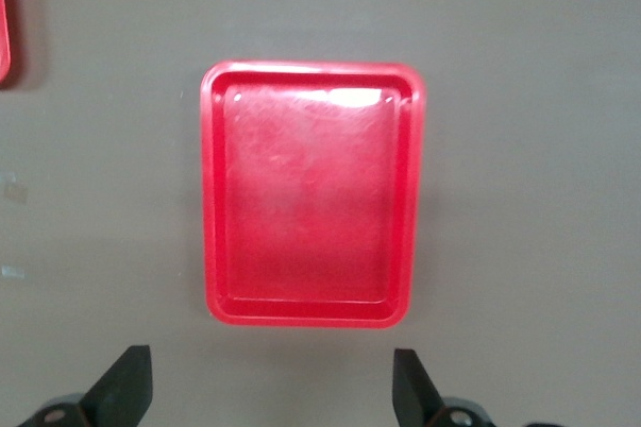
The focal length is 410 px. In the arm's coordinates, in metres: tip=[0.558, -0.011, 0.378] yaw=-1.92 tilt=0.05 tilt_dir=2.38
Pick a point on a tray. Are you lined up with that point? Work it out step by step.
Tray: at (313, 195)
Where the gripper would land: (298, 206)
Error right in the picture ≈ 0.020 m
Error up in the picture ≈ 0.014 m
Picture right, in the arm's axes = (cos(yaw), sin(yaw)) = (cos(-1.92), sin(-1.92)) = (-0.342, -0.940)
Picture up, in the arm's axes = (-sin(yaw), cos(yaw)) = (0.940, -0.342)
Move = error right × picture right + error up × picture up = 0.020 × (-0.342, -0.940) + 0.014 × (0.940, -0.342) = (0.006, -0.024) m
Goal = tip + move = (0.558, -0.011) + (0.006, -0.024) = (0.564, -0.035) m
Length of the move = √(0.006² + (-0.024)²) = 0.025 m
Lined up (within 0.02 m)? 0.025 ≥ 0.02, so no
